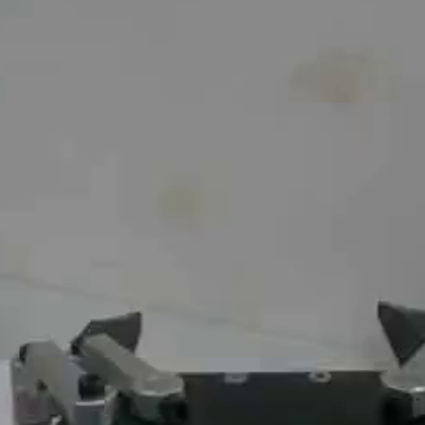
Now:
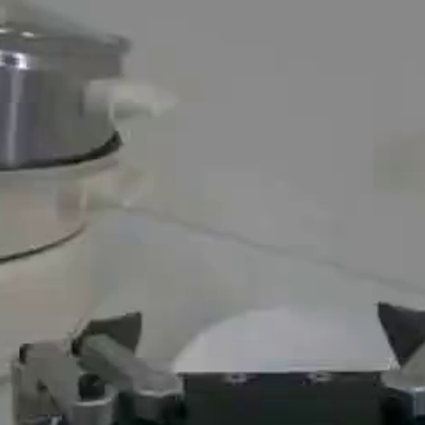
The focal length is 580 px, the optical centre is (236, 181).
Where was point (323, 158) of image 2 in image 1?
[111, 198]
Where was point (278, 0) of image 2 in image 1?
[59, 49]
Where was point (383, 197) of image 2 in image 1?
[169, 232]
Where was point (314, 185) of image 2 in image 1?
[104, 223]
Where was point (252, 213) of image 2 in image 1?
[47, 253]
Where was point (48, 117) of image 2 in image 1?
out of view
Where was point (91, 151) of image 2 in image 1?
out of view
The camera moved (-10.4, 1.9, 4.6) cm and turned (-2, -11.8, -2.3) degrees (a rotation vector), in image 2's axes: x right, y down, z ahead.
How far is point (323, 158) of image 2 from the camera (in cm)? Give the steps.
Same point in image 1: (111, 198)
Lens distortion: small
With the camera's turn undone = (111, 198) rotated by (2, 11.8, 2.3) degrees = (232, 175)
Parallax in x = 232 - 323 = -91 px
Pixels from centre = 232 - 236 = -4 px
Depth = (focal length * move right - pixels from centre * move ahead) / parallax = (580 * (-10.4) - (-4) * 4.6) / (-91) = (-6032 - (-18.4)) / (-91) = -6013.6 / (-91) = 66.1 cm
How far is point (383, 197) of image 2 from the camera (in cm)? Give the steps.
Same point in image 1: (169, 232)
Lens distortion: small
With the camera's turn undone = (169, 232) rotated by (2, 11.8, 2.3) degrees = (287, 211)
Parallax in x = 287 - 383 = -96 px
Pixels from centre = 287 - 236 = 51 px
Depth = (focal length * move right - pixels from centre * move ahead) / parallax = (580 * (-10.4) - 51 * 4.6) / (-96) = (-6032 - 234.6) / (-96) = -6266.6 / (-96) = 65.3 cm
